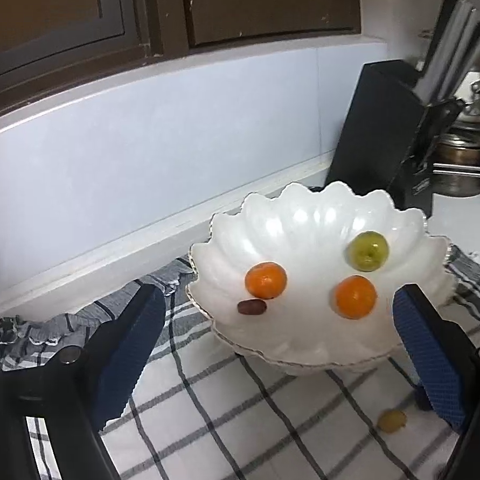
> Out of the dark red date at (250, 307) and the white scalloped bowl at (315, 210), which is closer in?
The dark red date
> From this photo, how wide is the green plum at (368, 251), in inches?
2.0 in
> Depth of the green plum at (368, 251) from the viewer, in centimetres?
37.4 cm
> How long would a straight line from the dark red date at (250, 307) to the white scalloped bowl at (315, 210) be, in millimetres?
171 mm
